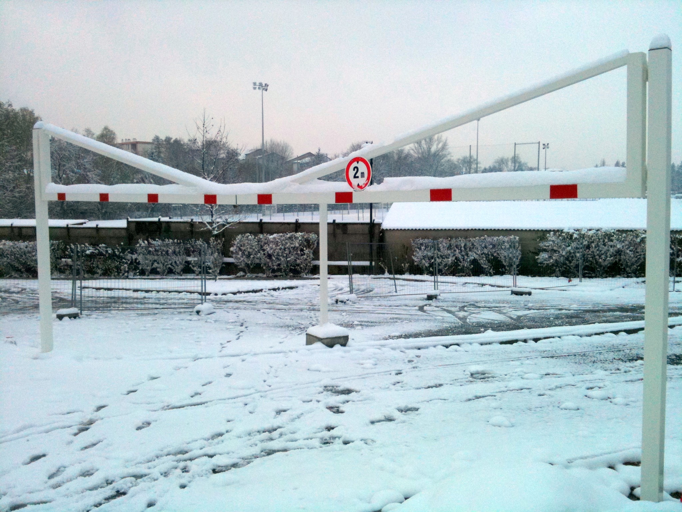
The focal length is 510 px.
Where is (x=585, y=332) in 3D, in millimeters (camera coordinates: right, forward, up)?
(4545, 9414, -1426)

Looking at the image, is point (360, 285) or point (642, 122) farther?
point (360, 285)

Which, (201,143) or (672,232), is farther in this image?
(201,143)

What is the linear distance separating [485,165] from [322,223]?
269 cm

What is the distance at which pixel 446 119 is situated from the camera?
541 centimetres

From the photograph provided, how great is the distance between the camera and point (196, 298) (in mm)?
14422

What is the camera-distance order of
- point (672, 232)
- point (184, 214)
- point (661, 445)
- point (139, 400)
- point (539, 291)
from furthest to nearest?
point (184, 214), point (672, 232), point (539, 291), point (139, 400), point (661, 445)

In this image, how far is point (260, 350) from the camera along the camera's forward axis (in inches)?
316

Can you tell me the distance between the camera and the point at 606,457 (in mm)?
4262

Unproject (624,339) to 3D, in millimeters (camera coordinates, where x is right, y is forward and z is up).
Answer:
(5011, 8953, -1474)

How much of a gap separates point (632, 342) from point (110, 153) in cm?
889

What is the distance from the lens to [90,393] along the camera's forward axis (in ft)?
19.8

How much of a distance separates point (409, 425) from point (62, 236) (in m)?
21.3

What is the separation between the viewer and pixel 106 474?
13.5 feet

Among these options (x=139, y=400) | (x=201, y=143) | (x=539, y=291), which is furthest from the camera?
(x=201, y=143)

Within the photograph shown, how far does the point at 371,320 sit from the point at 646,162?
303 inches

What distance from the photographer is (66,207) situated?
32.0m

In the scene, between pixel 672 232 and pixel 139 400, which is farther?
pixel 672 232

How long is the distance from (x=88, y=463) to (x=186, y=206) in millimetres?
33539

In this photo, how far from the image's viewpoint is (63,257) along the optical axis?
826 inches

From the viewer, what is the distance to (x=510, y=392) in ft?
20.1

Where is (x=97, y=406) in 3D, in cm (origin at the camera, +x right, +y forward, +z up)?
(-271, 564, -168)

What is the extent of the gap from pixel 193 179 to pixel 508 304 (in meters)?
9.15
